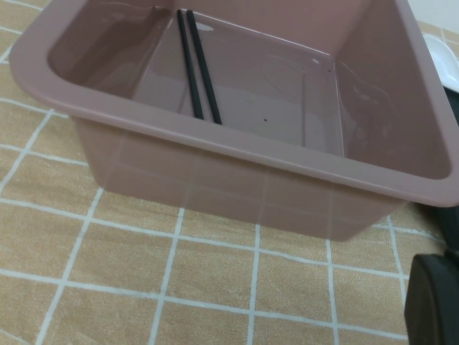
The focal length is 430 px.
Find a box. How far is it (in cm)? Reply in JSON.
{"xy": [254, 144], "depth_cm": 18.4}
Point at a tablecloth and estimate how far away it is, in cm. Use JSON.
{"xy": [125, 268], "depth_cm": 22.4}
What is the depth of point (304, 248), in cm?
26.9
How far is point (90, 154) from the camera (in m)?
0.215
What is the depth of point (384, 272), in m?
0.276
